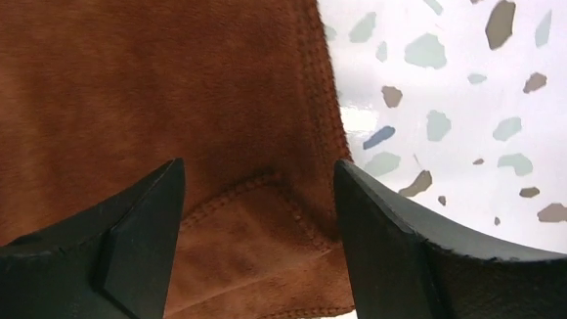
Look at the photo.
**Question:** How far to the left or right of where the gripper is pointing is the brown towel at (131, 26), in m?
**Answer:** Left: 0.050 metres

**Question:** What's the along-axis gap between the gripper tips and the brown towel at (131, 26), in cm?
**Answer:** 4.4 centimetres

